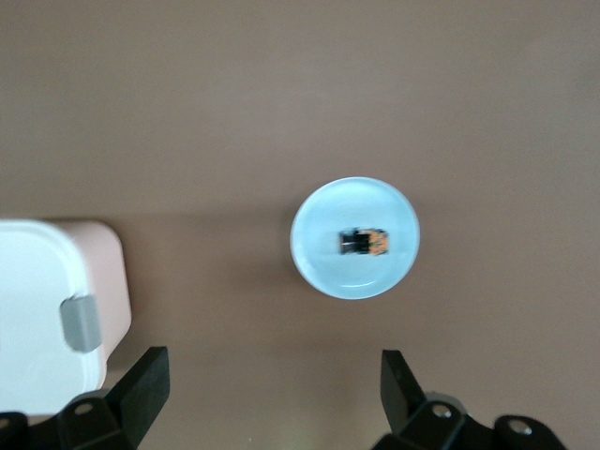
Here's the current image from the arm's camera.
Q: The surface at [260, 213] — depth? In cm, please. Tell me briefly.
A: Around 54.2 centimetres.
Q: Tell me the distance from the viewpoint to the surface at [344, 233]. In cm, please. Tell me briefly.
A: Somewhere near 54.4 centimetres.
Q: Find the depth of the surface at [572, 137]. In cm, please. Tell me briefly.
A: Roughly 51.8 centimetres from the viewpoint.
Q: Distance between the surface at [344, 233] and the surface at [110, 427] please
In cm, please. Tell me briefly.
A: Close to 46.0 centimetres.
Q: How far back from the lens is the surface at [350, 51]? In cm, please. Answer in a sentence.
A: It's 49.5 centimetres away.
